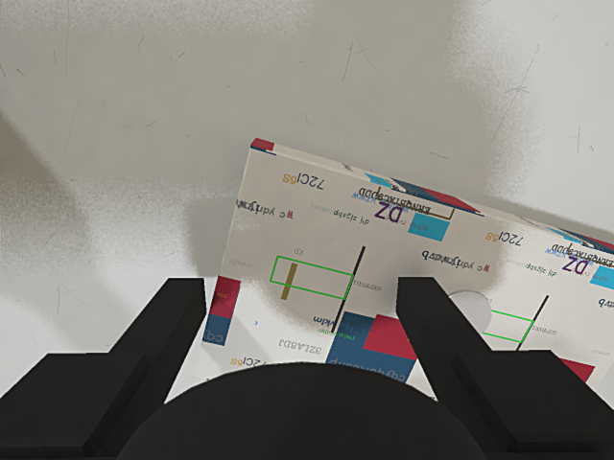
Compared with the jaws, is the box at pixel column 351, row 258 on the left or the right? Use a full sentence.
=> Horizontally, the box is offset from the gripper to the right.
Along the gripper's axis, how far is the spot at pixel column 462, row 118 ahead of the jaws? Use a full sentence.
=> Along the tool axis, the spot at pixel column 462, row 118 sits beyond the tool tip by 26 mm.
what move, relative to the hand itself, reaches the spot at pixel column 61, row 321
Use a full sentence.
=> To bring the fingertips to the spot at pixel column 61, row 321, the gripper must move 112 mm left, 25 mm down and 22 mm forward.
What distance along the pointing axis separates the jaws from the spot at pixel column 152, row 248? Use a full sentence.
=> Counting only the direction the gripper points, the spot at pixel column 152, row 248 is ahead of the jaw tips by 22 mm.
